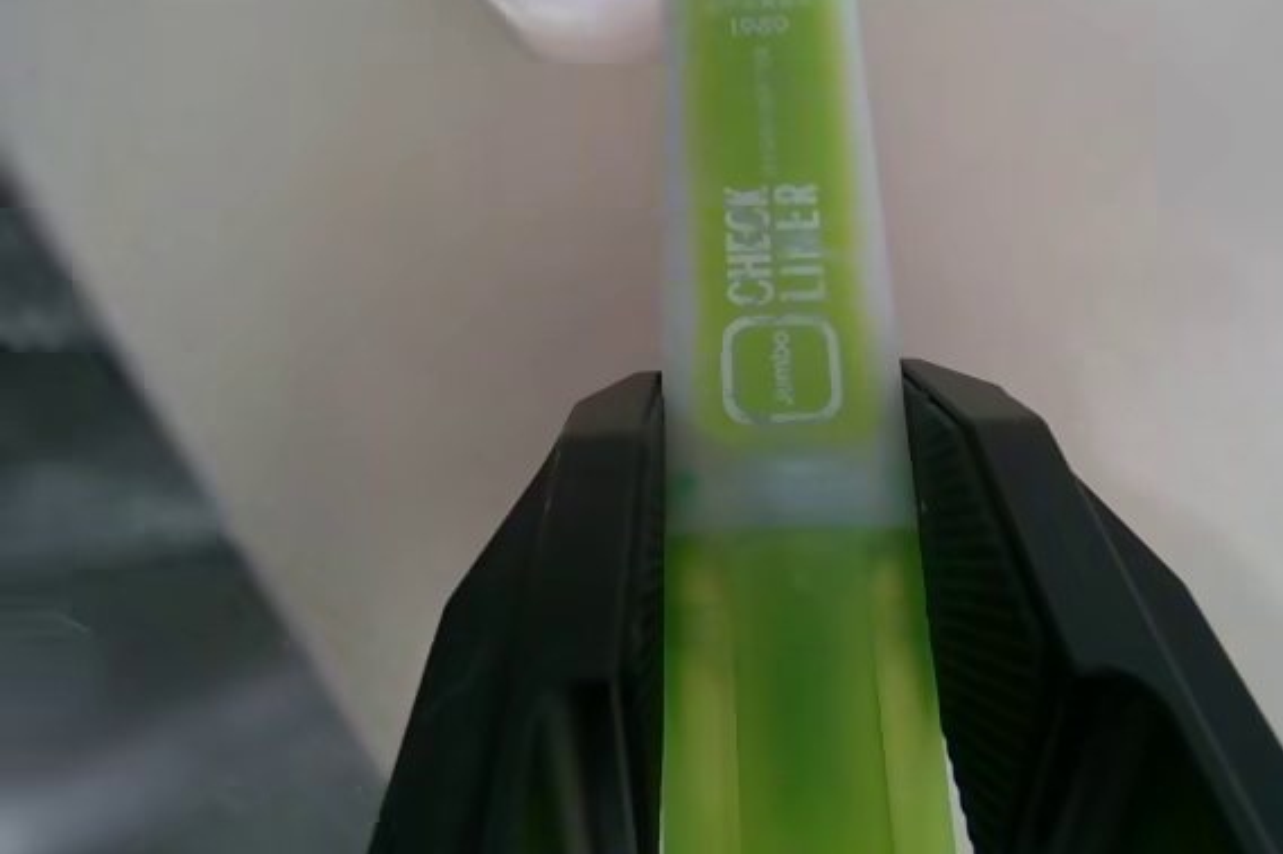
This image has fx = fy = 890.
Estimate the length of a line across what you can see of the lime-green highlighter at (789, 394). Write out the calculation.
Actual size: about 2.3 cm
Edge pixels: (665, 394), (902, 394)
Size in pixels = 902 - 665 = 237 px
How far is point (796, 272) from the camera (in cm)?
9.1
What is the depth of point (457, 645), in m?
0.06
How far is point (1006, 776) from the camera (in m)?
0.06
